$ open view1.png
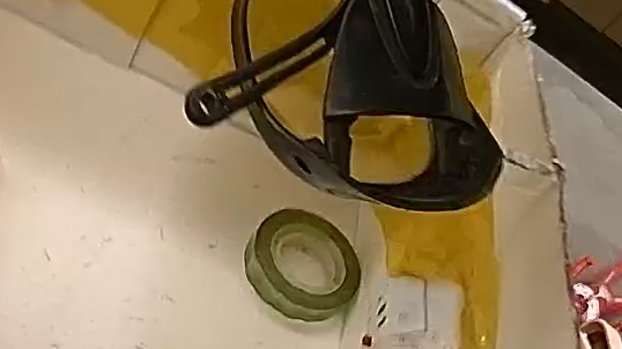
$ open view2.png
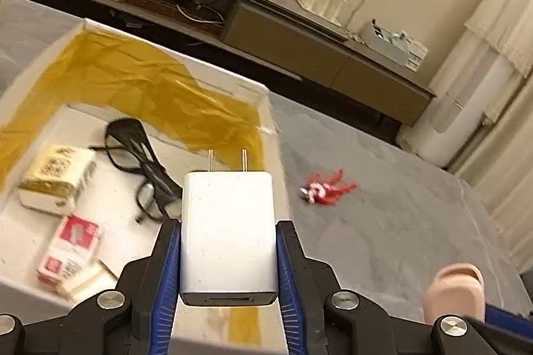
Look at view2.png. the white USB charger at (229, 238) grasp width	2.9 cm
